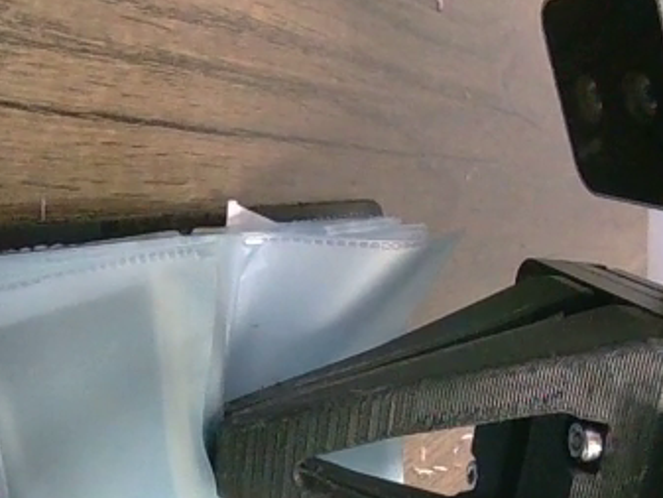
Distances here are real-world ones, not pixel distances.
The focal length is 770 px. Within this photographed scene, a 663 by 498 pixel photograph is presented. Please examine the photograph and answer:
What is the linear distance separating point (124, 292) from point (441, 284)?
15.4cm

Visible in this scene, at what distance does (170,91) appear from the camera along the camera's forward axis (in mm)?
142

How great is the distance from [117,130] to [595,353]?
8.6 centimetres

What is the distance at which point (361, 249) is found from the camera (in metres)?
0.168

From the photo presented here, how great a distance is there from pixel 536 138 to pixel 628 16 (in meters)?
0.218

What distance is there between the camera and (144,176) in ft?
0.441

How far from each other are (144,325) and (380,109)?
4.62 inches

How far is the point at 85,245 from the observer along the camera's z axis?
120 mm

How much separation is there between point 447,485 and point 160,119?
171 mm

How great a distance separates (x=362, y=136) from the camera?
20.7 cm

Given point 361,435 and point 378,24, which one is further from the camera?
point 378,24

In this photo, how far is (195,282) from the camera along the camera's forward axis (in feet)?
0.428

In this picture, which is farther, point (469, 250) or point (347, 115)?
point (469, 250)

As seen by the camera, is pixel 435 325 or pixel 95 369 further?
pixel 435 325

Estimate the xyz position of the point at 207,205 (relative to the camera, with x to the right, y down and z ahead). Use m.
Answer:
(-0.024, -0.008, 0.150)

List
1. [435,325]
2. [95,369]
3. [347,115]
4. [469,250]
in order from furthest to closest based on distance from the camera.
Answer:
[469,250] → [347,115] → [435,325] → [95,369]

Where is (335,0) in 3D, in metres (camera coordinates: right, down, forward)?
(0.001, -0.060, 0.195)

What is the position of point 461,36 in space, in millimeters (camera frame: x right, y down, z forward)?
(43, -71, 271)

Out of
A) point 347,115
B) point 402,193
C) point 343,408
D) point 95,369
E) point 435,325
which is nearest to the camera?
point 95,369

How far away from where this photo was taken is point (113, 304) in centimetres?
11.3

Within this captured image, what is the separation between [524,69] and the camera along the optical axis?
1.102 ft

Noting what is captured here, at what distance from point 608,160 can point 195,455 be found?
0.321ft

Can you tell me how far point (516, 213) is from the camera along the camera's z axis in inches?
12.83
